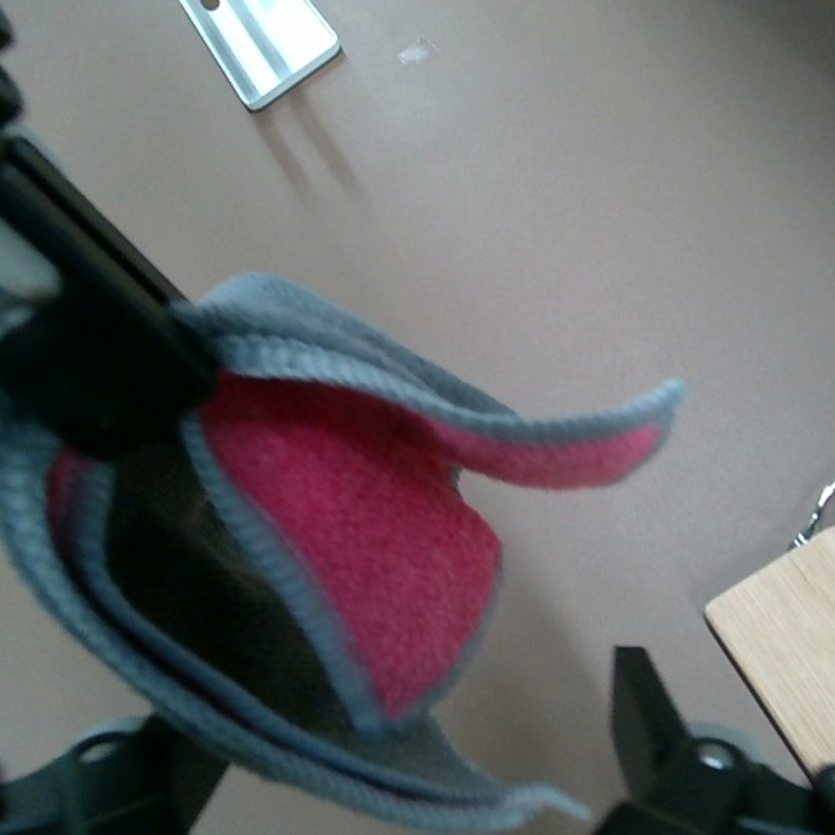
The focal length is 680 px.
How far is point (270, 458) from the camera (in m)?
0.109
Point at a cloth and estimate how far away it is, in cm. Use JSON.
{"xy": [280, 569], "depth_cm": 10.8}
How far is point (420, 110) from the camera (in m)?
0.545
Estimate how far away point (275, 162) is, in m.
0.570
